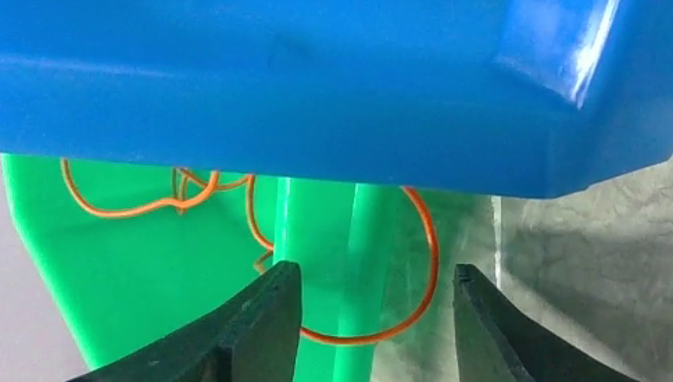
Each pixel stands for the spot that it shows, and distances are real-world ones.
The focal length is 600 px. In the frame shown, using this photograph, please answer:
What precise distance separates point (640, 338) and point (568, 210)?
32 millimetres

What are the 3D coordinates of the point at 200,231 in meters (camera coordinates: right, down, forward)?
(-0.057, 0.017, 0.264)

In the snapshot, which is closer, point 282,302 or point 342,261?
point 282,302

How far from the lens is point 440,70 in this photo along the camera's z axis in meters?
0.07

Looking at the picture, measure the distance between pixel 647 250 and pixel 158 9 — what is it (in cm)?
10.2

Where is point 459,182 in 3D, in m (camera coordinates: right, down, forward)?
(0.014, -0.001, 0.069)

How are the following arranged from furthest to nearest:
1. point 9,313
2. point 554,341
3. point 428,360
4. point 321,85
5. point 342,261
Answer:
1. point 9,313
2. point 428,360
3. point 342,261
4. point 554,341
5. point 321,85

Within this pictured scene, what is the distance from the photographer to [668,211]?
0.372 ft

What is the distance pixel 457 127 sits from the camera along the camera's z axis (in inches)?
2.60

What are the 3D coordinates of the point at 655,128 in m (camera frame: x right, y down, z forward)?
(0.042, -0.008, 0.075)

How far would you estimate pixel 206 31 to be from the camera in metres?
0.07

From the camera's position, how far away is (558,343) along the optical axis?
0.293 feet

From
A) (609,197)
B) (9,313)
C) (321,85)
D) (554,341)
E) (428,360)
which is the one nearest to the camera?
(321,85)

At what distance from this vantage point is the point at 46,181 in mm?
265

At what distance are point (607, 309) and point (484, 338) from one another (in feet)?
0.17

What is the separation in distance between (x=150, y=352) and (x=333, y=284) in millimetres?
65

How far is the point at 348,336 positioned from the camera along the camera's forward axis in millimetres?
157

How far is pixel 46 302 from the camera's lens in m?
0.62

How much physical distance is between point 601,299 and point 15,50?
12.0 cm

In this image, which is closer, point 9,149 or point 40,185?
point 9,149

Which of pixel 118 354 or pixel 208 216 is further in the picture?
pixel 208 216

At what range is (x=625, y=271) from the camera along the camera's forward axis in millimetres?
124

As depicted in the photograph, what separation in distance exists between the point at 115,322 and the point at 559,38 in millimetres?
187
